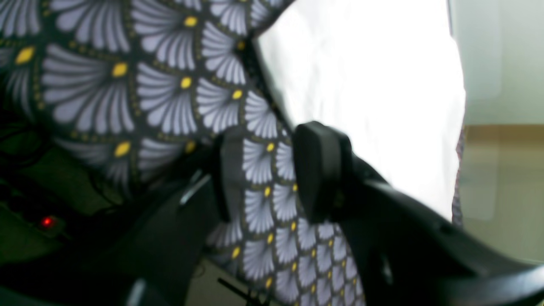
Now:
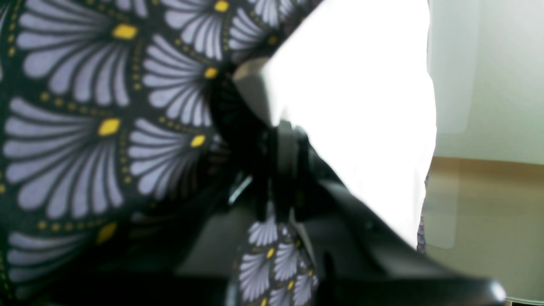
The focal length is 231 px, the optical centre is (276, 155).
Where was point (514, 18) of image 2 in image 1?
out of view
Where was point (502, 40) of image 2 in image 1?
out of view
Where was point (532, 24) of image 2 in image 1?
out of view
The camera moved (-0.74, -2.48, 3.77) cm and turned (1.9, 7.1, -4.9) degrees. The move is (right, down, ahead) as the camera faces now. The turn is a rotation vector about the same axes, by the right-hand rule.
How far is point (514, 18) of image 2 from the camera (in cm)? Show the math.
Match in image 1: out of view, so can't triangulate
Depth by eye ≈ 54.6 cm
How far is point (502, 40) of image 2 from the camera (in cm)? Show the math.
Match in image 1: out of view, so can't triangulate
Depth by eye ≈ 57.4 cm
